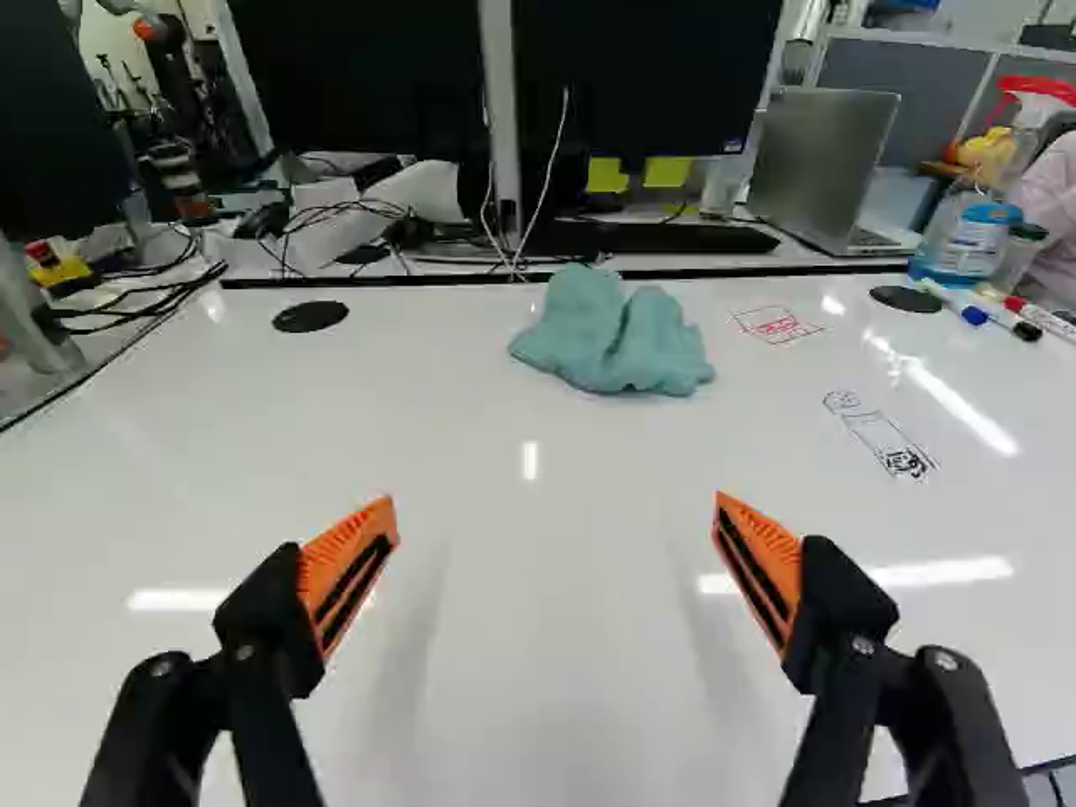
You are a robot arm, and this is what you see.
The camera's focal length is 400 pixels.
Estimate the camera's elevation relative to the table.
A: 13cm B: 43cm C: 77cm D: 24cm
D
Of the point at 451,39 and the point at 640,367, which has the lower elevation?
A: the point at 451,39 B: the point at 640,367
B
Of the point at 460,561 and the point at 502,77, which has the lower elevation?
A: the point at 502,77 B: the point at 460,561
B
